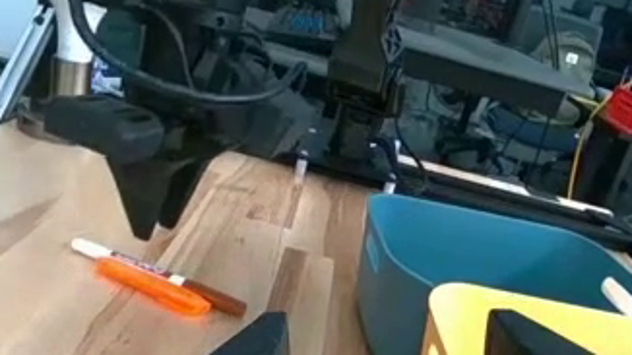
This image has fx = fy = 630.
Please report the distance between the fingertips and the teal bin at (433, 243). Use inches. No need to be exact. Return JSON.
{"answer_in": 16}
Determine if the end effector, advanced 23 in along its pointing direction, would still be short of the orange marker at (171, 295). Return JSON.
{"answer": false}
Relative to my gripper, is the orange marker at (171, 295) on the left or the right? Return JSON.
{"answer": "left"}
